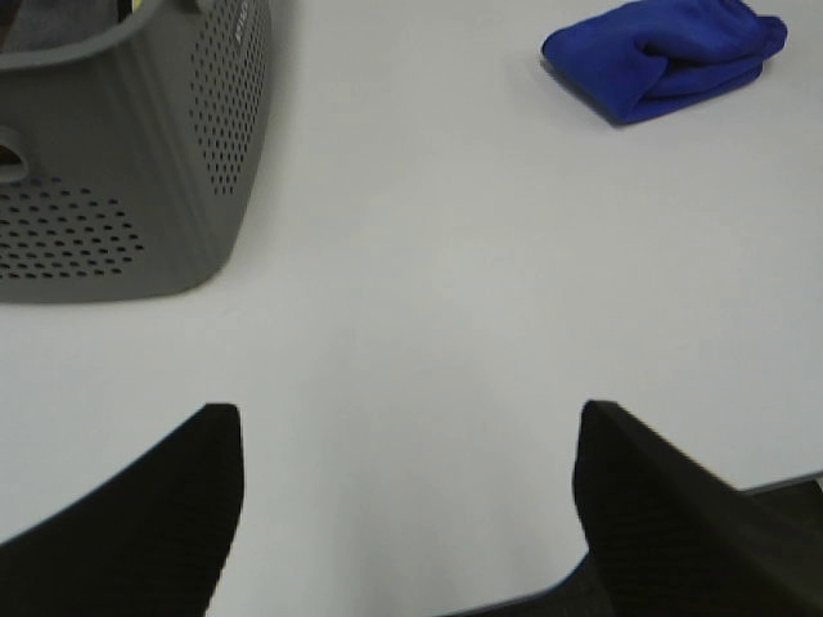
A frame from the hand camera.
What planar nudge makes the fingers point straight at the grey cloth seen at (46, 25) in cm? Digits only. Use signs: + is right and down.
[-23.3, -8.0]

What is the projected distance from the fingertips to the grey cloth along the approach direction in cm? Digits only.
35.4

